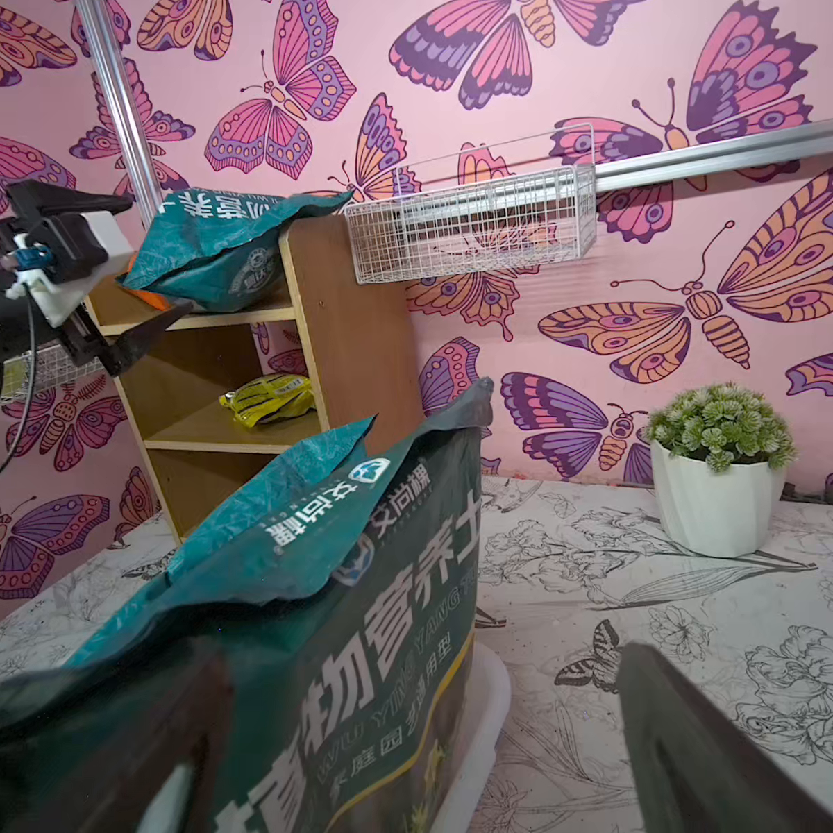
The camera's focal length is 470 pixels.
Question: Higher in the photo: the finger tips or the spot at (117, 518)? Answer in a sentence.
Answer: In the photo, the spot at (117, 518) appears higher than the finger tips.

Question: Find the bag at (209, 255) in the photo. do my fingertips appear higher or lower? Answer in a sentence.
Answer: The fingertips are lower in the photo.

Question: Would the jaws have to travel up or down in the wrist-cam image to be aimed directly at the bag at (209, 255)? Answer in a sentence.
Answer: To be aimed dead at the bag at (209, 255), I should move in my camera view up.

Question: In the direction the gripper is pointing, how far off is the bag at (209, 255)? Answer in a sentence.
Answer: For the fingertips to be even with the bag at (209, 255), the arm must advance 37 cm.

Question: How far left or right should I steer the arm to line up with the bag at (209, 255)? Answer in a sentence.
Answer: The lateral offset of the bag at (209, 255) from the gripper fingertips is 20 cm left.

